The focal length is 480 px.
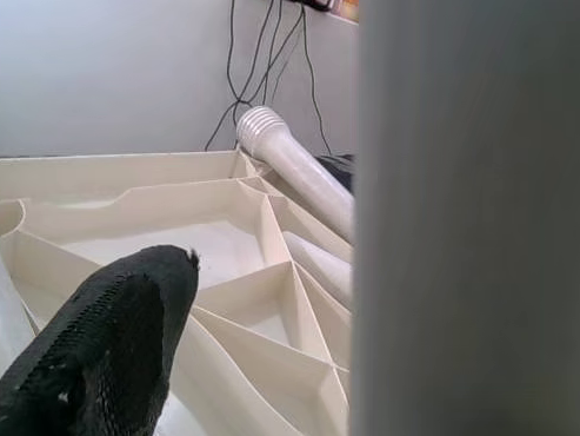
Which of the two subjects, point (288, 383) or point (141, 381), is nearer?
point (141, 381)

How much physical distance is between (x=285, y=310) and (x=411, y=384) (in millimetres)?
230

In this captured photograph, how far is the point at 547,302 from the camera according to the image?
0.05 metres

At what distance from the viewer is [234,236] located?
1.194 feet

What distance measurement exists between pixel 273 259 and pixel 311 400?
4.67 inches

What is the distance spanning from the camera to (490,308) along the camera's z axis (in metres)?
0.05

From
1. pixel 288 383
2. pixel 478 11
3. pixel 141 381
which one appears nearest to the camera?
pixel 478 11

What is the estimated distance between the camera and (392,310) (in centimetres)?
5.7

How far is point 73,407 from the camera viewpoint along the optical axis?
0.06 meters

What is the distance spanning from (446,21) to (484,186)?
0.70 inches

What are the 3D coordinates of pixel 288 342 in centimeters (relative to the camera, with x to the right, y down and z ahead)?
(-0.1, 6.7, 26.2)

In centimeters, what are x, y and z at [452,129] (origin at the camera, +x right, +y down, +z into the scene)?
(1.7, -0.9, 4.9)

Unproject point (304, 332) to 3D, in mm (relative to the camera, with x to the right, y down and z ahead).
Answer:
(8, 64, 270)

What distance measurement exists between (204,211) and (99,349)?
12.65 inches

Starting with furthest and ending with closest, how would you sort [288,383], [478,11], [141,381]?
[288,383] > [141,381] > [478,11]

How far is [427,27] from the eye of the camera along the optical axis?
50 mm

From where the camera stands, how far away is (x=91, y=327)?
0.07m

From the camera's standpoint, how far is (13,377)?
0.06 m

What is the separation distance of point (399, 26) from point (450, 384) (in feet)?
0.14

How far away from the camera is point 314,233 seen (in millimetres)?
370

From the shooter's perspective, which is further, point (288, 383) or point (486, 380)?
point (288, 383)
